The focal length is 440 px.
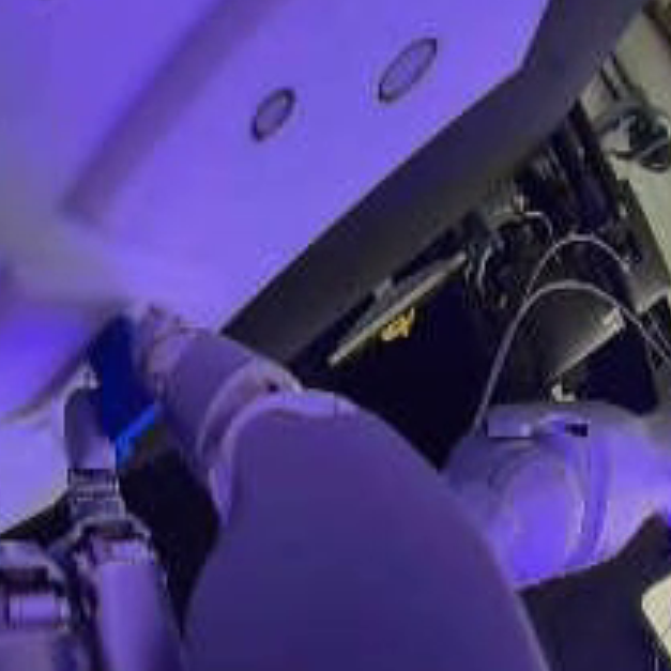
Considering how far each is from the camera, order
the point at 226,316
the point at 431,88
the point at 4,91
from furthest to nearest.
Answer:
the point at 226,316 > the point at 431,88 > the point at 4,91

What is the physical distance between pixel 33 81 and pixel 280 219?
0.118 metres

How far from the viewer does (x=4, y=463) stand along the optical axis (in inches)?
5.75

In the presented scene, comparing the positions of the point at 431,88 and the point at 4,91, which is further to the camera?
the point at 431,88

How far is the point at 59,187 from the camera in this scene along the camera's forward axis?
0.074 metres

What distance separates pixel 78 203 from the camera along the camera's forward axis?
81mm

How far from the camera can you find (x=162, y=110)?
7.9 centimetres

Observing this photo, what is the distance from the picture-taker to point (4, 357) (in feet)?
0.310

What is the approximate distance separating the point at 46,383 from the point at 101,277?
4.6cm

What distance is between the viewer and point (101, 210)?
3.31 inches

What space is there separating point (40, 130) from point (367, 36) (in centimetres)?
7.6

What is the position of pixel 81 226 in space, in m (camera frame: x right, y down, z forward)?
(-0.054, -0.022, 0.086)

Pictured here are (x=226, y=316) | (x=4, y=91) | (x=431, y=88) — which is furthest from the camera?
(x=226, y=316)

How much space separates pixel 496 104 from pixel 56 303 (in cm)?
24.6

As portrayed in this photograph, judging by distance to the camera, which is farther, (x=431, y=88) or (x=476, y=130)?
(x=476, y=130)

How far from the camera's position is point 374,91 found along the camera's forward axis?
0.130m

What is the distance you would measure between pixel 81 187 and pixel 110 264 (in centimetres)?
2.9

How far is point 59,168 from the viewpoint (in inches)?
2.79

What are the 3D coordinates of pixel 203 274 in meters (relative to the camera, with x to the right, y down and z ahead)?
(-0.047, -0.019, 0.156)

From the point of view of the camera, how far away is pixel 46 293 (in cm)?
9.2

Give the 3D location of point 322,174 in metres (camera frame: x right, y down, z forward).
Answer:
(-0.003, -0.047, 0.161)

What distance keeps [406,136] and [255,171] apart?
9.0cm
